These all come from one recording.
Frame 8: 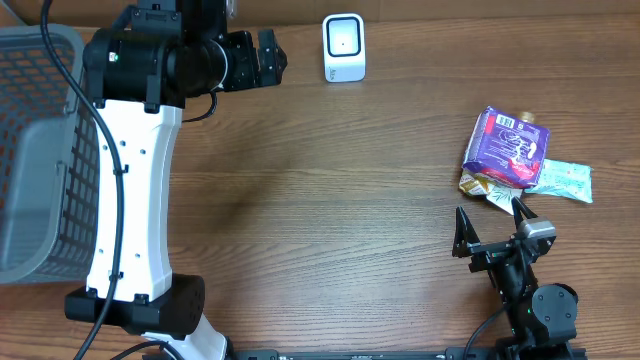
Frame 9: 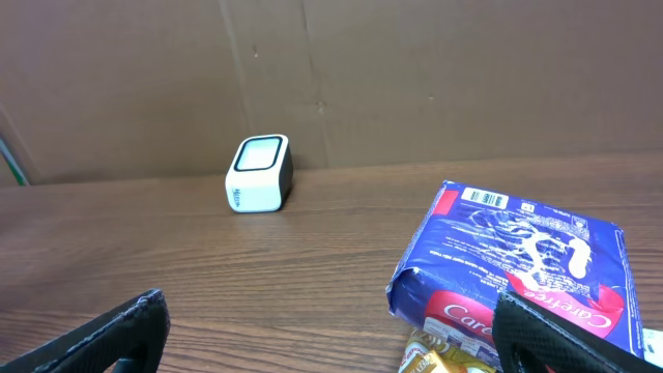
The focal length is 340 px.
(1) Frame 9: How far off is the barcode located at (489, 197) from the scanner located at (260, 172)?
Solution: The distance separating the scanner located at (260, 172) and the barcode located at (489, 197) is roughly 35.1 centimetres.
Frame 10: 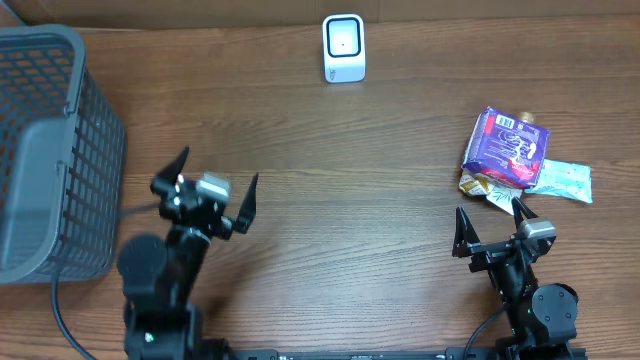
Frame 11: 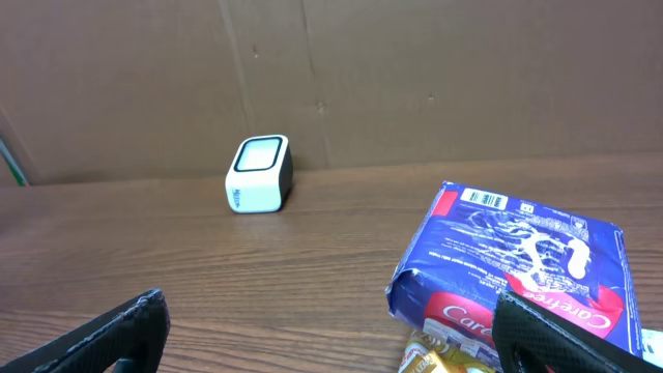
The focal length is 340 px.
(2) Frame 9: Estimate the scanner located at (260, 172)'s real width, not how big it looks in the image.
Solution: The scanner located at (260, 172) is approximately 10.8 centimetres in width.
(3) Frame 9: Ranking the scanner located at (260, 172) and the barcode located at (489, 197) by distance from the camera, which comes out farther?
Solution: Between the scanner located at (260, 172) and the barcode located at (489, 197), the greater distance from the camera belongs to the scanner.
